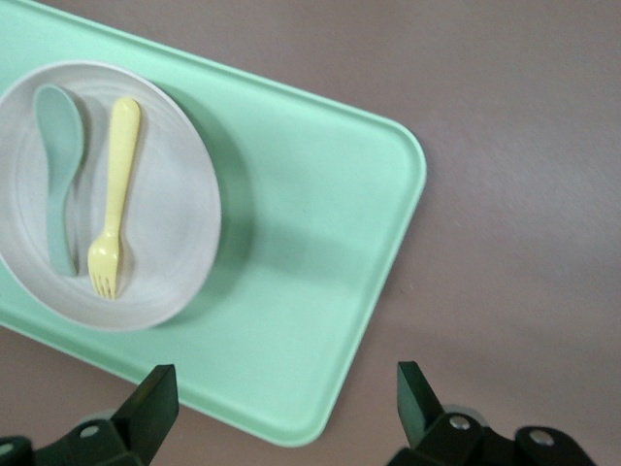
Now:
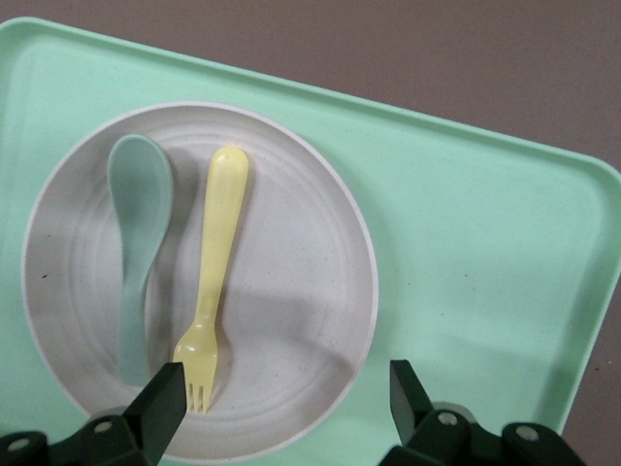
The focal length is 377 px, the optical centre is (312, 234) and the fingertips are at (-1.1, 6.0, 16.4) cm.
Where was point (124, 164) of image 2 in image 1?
[45, 107]
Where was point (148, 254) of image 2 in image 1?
[67, 178]
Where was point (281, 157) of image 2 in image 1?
[164, 109]
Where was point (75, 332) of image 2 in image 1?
[21, 233]
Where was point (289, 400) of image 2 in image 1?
[172, 294]
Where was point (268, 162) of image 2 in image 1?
[155, 112]
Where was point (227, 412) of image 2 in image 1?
[130, 299]
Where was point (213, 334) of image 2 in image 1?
[117, 241]
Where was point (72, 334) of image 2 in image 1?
[18, 234]
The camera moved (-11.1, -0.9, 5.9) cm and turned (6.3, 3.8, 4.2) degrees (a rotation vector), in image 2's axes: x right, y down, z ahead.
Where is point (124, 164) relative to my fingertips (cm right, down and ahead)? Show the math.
Match in image 1: (45, 107)
Lens distortion: small
Corrected for the turn = (45, 107) rotated by (-6.3, -3.8, -4.2) degrees = (7, 167)
Shift in x = 7 - 124 = -117 px
Pixels from centre = 7 - 312 = -305 px
Depth = (focal length * move right - pixels from centre * move ahead) / shift = (377 * (-11.1) - (-305) * 5.9) / (-117) = (-4184.7 - (-1799.5)) / (-117) = -2385.2 / (-117) = 20.4 cm
Right of the camera = (x - centre x) * depth / focal length = (124 - 312) * 20.4 / 377 = -10.2 cm
Down from the camera = (y - centre y) * depth / focal length = (164 - 234) * 20.4 / 377 = -3.8 cm
Offset = (right, down, depth) - fingertips = (-10.2, -3.8, 20.4) - (-1.1, 6.0, 16.4) = (-9.1, -9.8, 4.0) cm
Would closing now pinch that exact spot? no
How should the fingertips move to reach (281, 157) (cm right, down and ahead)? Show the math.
Match in image 1: (164, 109)
Lens distortion: small
Corrected for the turn = (164, 109) rotated by (-6.3, -3.8, -4.2) degrees = (132, 163)
Shift in x = 132 - 281 = -149 px
Pixels from centre = 132 - 312 = -180 px
Depth = (focal length * move right - pixels from centre * move ahead) / shift = (377 * (-11.1) - (-180) * 5.9) / (-149) = (-4184.7 - (-1062)) / (-149) = -3122.7 / (-149) = 21.0 cm
Right of the camera = (x - centre x) * depth / focal length = (281 - 312) * 21.0 / 377 = -1.7 cm
Down from the camera = (y - centre y) * depth / focal length = (157 - 234) * 21.0 / 377 = -4.3 cm
Offset = (right, down, depth) - fingertips = (-1.7, -4.3, 21.0) - (-1.1, 6.0, 16.4) = (-0.6, -10.3, 4.6) cm
Would closing now pinch that exact spot? no
